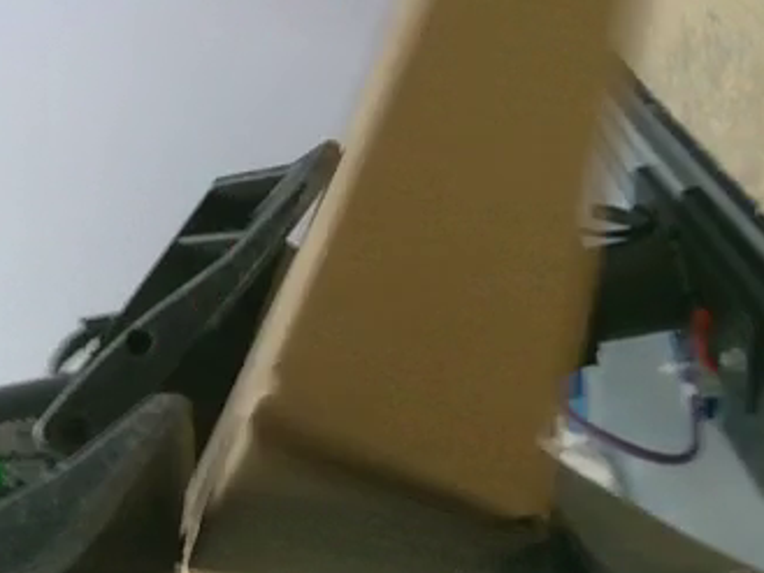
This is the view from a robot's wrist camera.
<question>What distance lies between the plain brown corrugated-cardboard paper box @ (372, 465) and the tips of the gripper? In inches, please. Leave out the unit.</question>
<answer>2.6</answer>
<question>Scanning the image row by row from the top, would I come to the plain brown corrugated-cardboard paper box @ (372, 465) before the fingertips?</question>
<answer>no</answer>
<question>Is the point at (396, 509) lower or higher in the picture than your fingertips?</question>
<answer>lower</answer>
